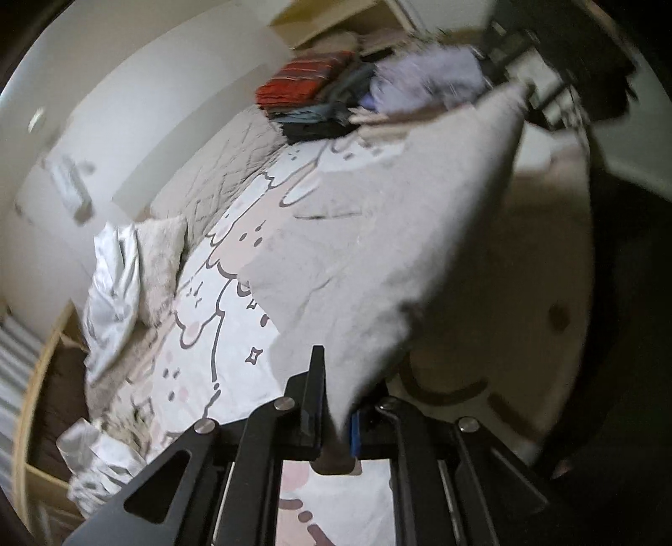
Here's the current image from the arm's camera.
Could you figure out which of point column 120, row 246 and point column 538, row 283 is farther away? point column 120, row 246
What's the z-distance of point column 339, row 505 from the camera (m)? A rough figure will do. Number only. 0.16
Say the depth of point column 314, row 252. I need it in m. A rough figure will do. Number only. 0.37
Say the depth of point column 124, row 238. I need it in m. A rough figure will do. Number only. 0.62
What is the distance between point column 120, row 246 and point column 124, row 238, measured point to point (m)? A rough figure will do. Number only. 0.03
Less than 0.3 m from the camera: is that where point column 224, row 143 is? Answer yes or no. No
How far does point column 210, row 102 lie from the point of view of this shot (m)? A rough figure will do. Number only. 1.02
